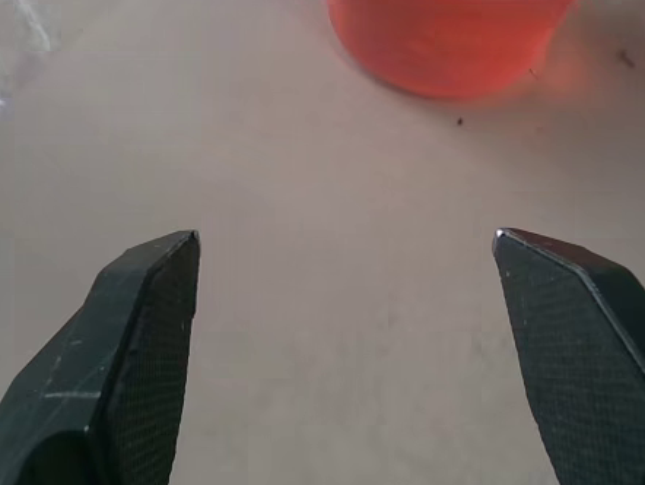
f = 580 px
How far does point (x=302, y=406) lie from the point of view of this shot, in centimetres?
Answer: About 15.0 cm from the camera.
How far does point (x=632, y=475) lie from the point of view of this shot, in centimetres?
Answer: About 6.4 cm from the camera.
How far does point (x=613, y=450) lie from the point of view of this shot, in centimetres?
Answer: About 6.7 cm from the camera.
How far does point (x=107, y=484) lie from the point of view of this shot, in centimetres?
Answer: About 6.0 cm from the camera.
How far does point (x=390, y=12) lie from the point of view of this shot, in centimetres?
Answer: About 17.5 cm from the camera.
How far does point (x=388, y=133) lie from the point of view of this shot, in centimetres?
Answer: About 19.0 cm from the camera.
